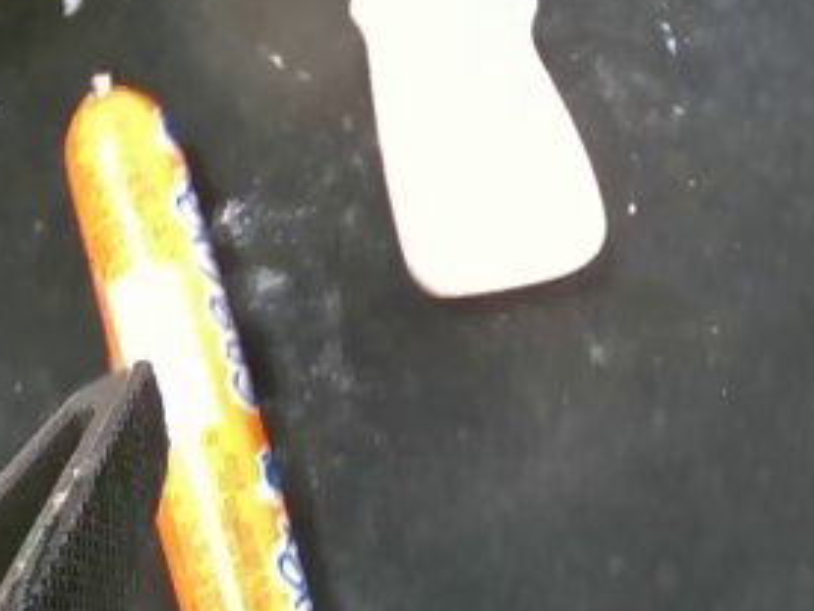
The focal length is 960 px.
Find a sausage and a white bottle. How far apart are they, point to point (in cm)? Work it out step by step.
Sausage: at (225, 529), depth ≈ 21.3 cm
White bottle: at (499, 213), depth ≈ 24.4 cm
Offset in the image plane ≈ 10.0 cm
Depth offset = 24.4 − 21.3 = 3.1 cm
Total distance = √(offset in the image plane² + depth offset²) = √(10.0² + 3.1²) = 10.5 cm
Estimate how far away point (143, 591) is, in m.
0.231
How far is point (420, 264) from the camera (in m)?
0.247
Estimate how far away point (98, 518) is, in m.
0.100
